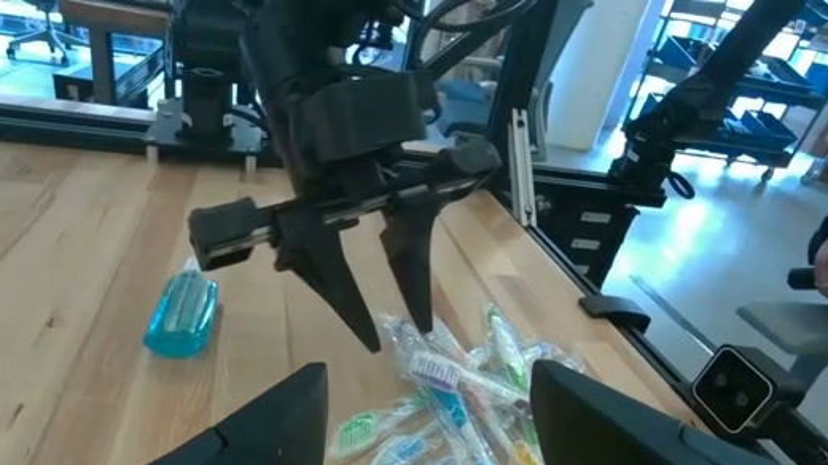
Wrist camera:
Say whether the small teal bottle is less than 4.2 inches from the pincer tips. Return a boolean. False
